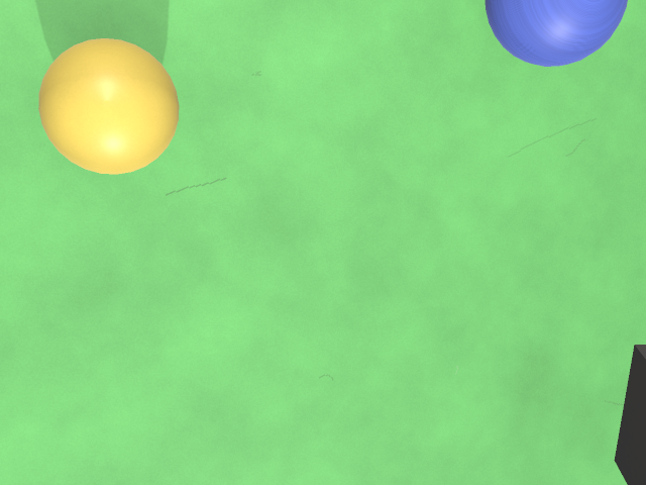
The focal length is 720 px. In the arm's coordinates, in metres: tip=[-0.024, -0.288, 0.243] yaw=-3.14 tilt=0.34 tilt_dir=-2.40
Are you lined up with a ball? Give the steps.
Ball: pixel (108, 106)
Spot straight below the gripper: (191, 218)
Error right in the image ≈ -0.034 m
Error up in the image ≈ 0.050 m
Image right, in the arm's axes = (cos(yaw), sin(yaw)) = (cos(-3.14), sin(-3.14)) = (-1.000, -0.002)
Image up, in the arm's axes = (-sin(yaw), cos(yaw)) = (0.002, -1.000)
Move = error right · image right + error up · image up = -0.034 · (-1.000, -0.002) + 0.050 · (0.002, -1.000) = (0.034, -0.050) m
Goal = tip + move = (-0.024, -0.288) + (0.034, -0.050) = (0.010, -0.338) m
Length of the move = √(0.034² + (-0.050)²) = 0.060 m
Lined up (within 0.02 m)? 0.060 ≥ 0.02, so no
